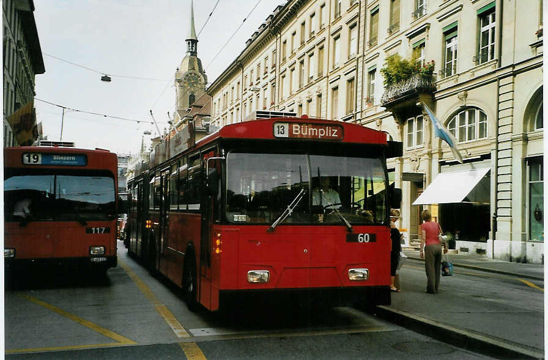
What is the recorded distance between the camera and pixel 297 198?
733 centimetres

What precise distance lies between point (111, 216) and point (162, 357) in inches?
240

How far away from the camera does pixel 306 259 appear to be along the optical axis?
24.1 ft

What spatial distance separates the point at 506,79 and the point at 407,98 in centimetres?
629

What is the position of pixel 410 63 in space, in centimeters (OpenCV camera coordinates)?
(635, -541, 2794)

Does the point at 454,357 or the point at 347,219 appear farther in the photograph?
the point at 347,219

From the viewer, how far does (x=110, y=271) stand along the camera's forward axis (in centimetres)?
1491

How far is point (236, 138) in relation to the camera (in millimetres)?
7359

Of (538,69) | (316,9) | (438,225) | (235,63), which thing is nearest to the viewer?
(438,225)

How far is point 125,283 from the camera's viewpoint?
12430 millimetres

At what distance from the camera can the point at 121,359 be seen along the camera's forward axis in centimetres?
610

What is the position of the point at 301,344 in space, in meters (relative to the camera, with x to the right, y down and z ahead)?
(0.32, 1.87, 6.84)

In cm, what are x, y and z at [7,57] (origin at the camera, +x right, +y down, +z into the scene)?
(-1118, -515, 2523)

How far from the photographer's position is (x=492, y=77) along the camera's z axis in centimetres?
2305

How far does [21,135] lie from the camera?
15.0 metres

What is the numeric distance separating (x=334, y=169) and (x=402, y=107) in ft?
73.8

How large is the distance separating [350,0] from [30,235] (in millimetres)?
28764

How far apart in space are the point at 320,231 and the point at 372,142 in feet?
4.52

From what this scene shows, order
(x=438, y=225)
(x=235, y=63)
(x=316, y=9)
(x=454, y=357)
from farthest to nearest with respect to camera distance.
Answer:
(x=235, y=63) > (x=316, y=9) > (x=438, y=225) > (x=454, y=357)

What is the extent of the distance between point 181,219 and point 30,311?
105 inches

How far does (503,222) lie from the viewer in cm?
2216

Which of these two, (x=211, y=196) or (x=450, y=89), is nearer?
(x=211, y=196)

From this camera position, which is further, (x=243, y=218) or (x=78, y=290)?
(x=78, y=290)
